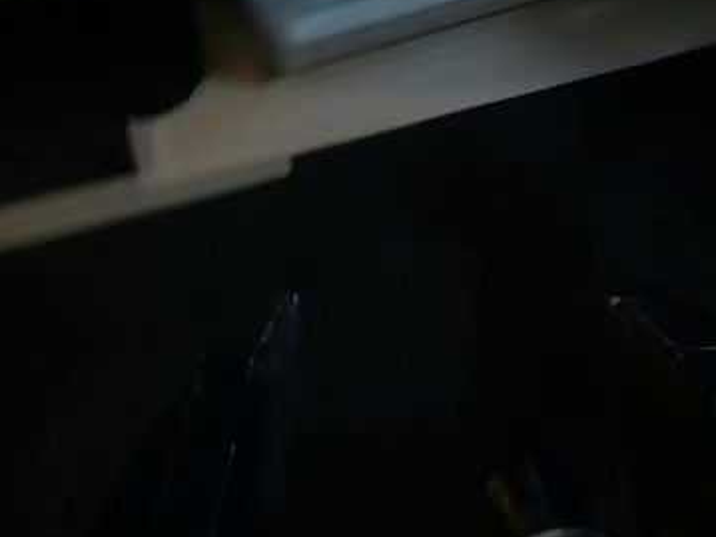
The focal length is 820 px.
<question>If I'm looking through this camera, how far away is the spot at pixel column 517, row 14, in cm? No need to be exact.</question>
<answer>That's 68cm.</answer>
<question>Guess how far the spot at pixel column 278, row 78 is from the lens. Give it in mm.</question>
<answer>691mm.</answer>
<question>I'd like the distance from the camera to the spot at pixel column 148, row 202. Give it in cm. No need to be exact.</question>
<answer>Depth: 70cm.</answer>
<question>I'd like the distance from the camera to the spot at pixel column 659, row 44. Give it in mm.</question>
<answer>Approximately 677mm.</answer>
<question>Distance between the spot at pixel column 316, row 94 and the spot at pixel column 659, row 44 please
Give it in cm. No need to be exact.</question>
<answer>Estimated: 30cm.</answer>
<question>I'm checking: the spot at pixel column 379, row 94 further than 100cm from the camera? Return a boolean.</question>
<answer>False</answer>
